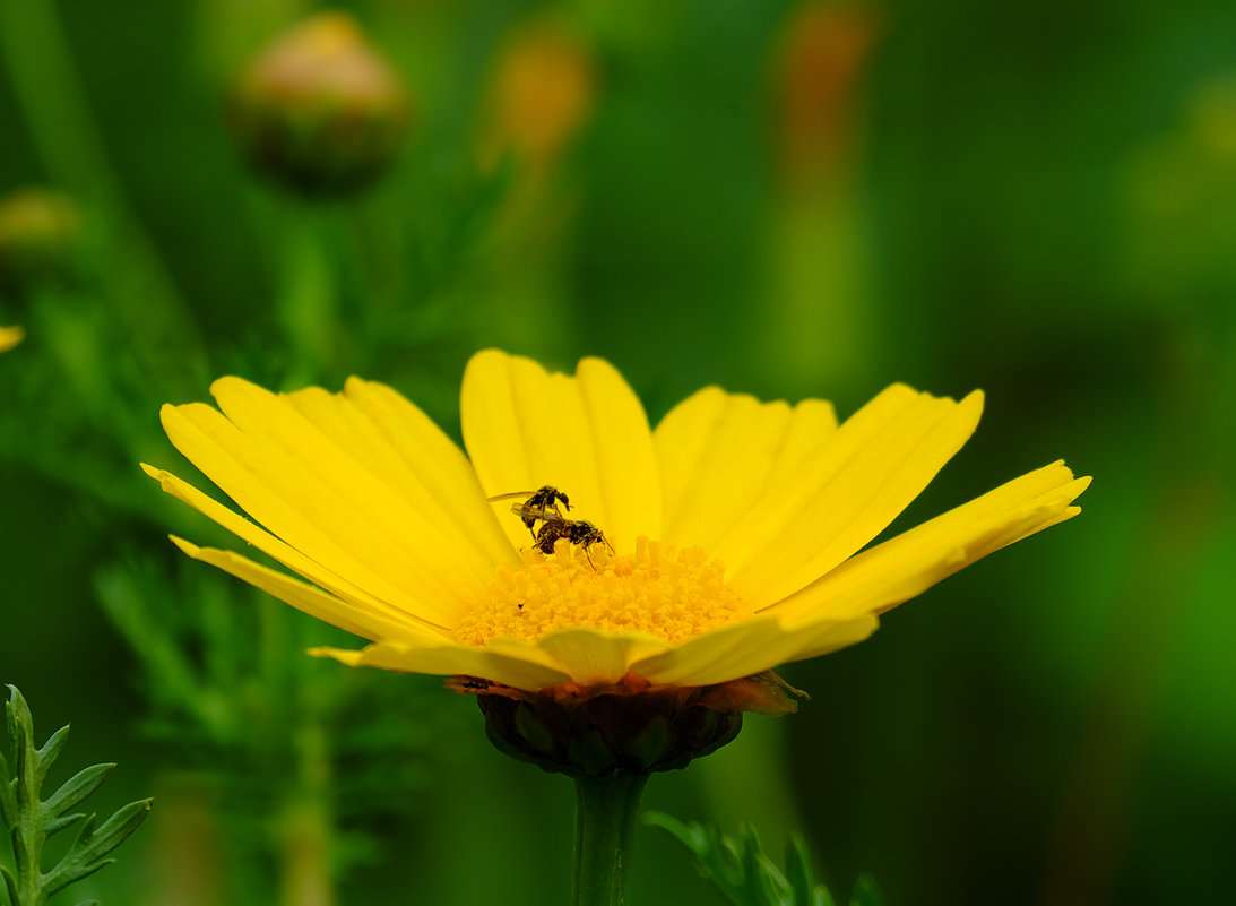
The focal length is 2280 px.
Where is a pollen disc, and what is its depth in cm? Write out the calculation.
Location: (606, 594)
Endpoints: (465, 615), (729, 586)
Size in pixels = sqrt((729 - 465)^2 + (615 - 586)^2) = 266 px
True size ≈ 1.4 cm
Distance = focal length * true size / size in pixels = 2280 * 1.4 / 266 = 12.0 cm
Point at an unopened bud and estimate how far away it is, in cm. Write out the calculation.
Location: (320, 109)
Endpoints: (318, 195), (322, 13)
Size in pixels = sqrt((322 - 318)^2 + (195 - 13)^2) = 182 px
True size ≈ 1.3 cm
Distance = focal length * true size / size in pixels = 2280 * 1.3 / 182 = 16.3 cm
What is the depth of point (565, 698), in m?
0.11
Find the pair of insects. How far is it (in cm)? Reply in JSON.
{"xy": [553, 520], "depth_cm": 12.9}
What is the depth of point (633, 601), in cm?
12.0
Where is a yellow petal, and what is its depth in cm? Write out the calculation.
Location: (939, 546)
Endpoints: (783, 618), (1089, 480)
Size in pixels = sqrt((1089 - 783)^2 + (618 - 480)^2) = 336 px
True size ≈ 1.6 cm
Distance = focal length * true size / size in pixels = 2280 * 1.6 / 336 = 10.9 cm
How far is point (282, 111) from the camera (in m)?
0.16
